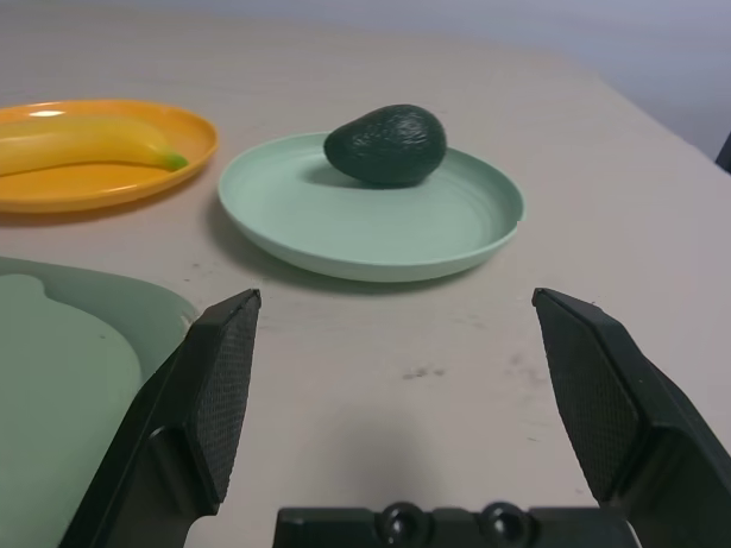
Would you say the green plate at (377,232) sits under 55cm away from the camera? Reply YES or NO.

YES

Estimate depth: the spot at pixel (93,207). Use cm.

The distance between the camera and the spot at pixel (93,207) comes out to 26.4cm.

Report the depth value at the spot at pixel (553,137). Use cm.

From the lens, the spot at pixel (553,137) is about 43.9cm away.

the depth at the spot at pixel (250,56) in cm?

The spot at pixel (250,56) is at a depth of 61.0cm.

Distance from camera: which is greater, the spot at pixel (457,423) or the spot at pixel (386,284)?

Between the spot at pixel (457,423) and the spot at pixel (386,284), the greater distance from the camera belongs to the spot at pixel (386,284).

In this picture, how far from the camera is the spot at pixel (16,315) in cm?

From the lens, the spot at pixel (16,315) is about 19.7cm away.

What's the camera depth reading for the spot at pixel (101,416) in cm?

The depth of the spot at pixel (101,416) is 16.2cm.

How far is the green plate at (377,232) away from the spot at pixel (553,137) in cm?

The green plate at (377,232) and the spot at pixel (553,137) are 25.7cm apart.

